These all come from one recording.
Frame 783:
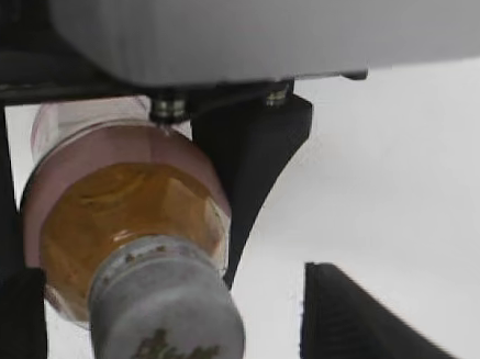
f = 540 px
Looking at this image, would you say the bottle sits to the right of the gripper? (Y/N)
N
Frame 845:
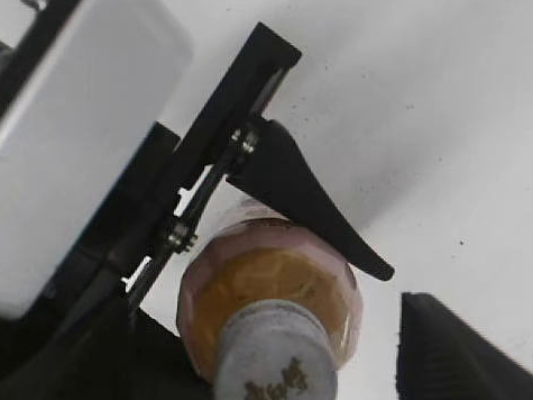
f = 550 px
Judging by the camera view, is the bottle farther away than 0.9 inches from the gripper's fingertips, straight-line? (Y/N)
N
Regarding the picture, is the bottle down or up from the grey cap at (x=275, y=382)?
Up
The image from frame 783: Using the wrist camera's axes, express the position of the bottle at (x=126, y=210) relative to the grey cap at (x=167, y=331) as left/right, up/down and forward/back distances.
Left 0.4 inches, then up 0.8 inches, then forward 1.3 inches
